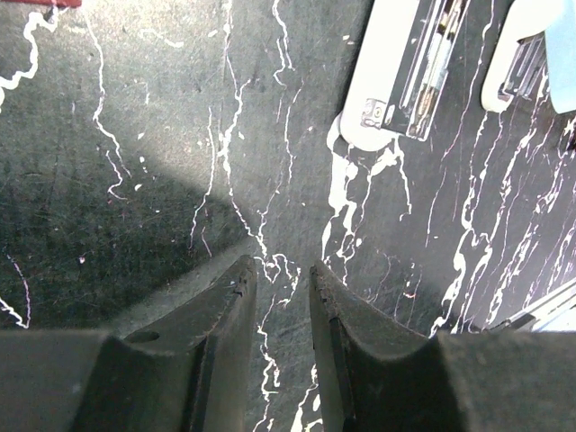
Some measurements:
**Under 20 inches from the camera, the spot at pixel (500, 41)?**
yes

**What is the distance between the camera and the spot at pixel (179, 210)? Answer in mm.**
around 140 millimetres

